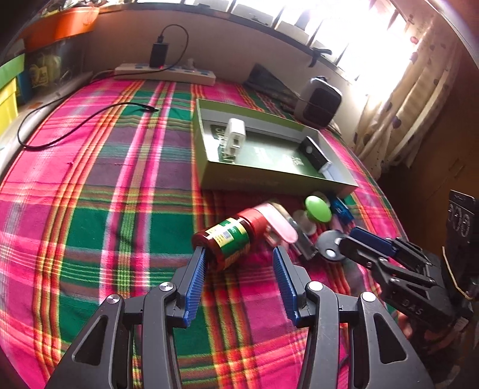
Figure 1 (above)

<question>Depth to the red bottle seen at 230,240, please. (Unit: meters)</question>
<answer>In this image, the depth of the red bottle seen at 230,240 is roughly 0.121 m.</answer>
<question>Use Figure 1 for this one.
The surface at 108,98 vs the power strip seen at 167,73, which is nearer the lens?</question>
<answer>Checking the surface at 108,98 against the power strip seen at 167,73, the one with less depth is the surface at 108,98.</answer>
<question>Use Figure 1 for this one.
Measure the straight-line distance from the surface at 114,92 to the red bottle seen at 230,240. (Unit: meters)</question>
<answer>The surface at 114,92 and the red bottle seen at 230,240 are 0.355 m apart.</answer>
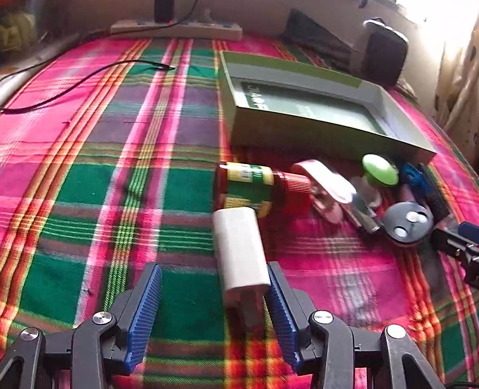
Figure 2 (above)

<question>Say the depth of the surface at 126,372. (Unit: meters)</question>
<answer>In this image, the depth of the surface at 126,372 is roughly 0.057 m.</answer>
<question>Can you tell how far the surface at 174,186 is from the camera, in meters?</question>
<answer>The depth of the surface at 174,186 is 0.167 m.</answer>
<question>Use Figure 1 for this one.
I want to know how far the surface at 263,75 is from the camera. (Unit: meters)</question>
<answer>Relative to the camera, the surface at 263,75 sits at a depth of 0.487 m.</answer>
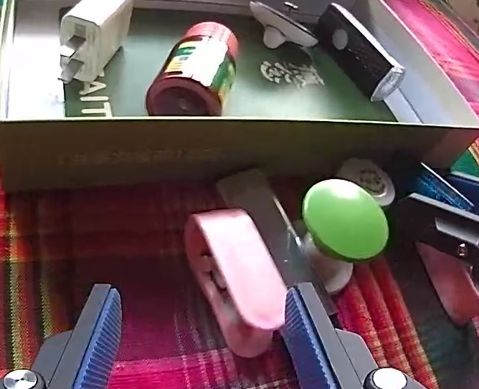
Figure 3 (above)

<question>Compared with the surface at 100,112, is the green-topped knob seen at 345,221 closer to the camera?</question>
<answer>yes</answer>
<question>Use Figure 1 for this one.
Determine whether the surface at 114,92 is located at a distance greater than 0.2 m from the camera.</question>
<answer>yes</answer>
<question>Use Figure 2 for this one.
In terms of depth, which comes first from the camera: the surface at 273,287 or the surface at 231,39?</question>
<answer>Checking the surface at 273,287 against the surface at 231,39, the one with less depth is the surface at 273,287.</answer>
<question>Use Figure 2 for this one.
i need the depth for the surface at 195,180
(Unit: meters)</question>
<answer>The photo places the surface at 195,180 at a depth of 0.173 m.</answer>
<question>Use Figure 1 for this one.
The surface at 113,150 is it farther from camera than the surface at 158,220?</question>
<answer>yes</answer>
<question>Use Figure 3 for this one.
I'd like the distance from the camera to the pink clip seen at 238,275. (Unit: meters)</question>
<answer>The pink clip seen at 238,275 is at a depth of 0.133 m.</answer>
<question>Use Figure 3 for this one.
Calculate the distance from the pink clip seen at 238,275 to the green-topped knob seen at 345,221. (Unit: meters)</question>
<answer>The Euclidean distance from the pink clip seen at 238,275 to the green-topped knob seen at 345,221 measures 0.043 m.</answer>
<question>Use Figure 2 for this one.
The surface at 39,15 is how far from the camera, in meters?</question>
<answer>In camera coordinates, the surface at 39,15 has a depth of 0.291 m.</answer>
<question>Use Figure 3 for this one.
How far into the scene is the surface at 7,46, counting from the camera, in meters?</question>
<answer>Seen from the camera, the surface at 7,46 lies at a depth of 0.165 m.</answer>
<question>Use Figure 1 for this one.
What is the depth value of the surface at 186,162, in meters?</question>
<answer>The range from the camera to the surface at 186,162 is 0.197 m.</answer>
